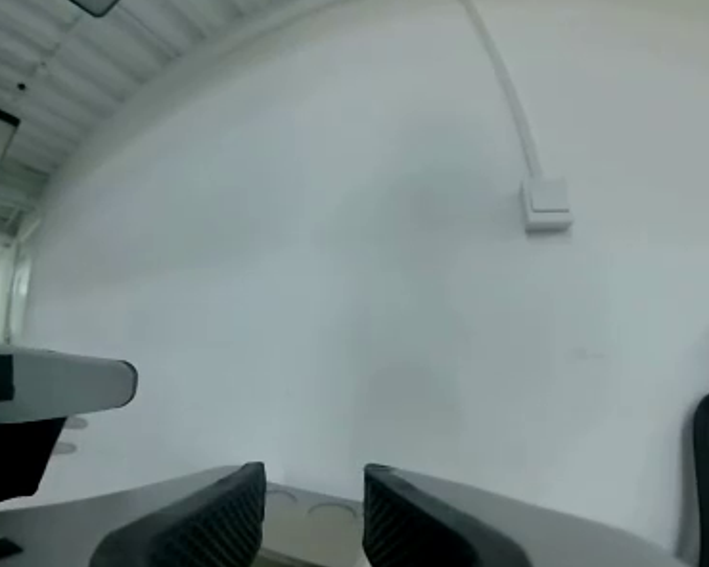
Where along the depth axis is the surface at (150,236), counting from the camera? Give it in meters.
Approx. 0.909 m
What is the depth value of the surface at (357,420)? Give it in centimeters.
Approx. 53.8 cm
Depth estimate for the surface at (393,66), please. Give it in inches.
Approx. 29.5 in
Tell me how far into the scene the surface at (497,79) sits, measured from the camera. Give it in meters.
Approx. 0.640 m
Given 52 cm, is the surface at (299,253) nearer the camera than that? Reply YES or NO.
NO
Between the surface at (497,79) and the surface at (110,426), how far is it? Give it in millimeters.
Approx. 1636 mm
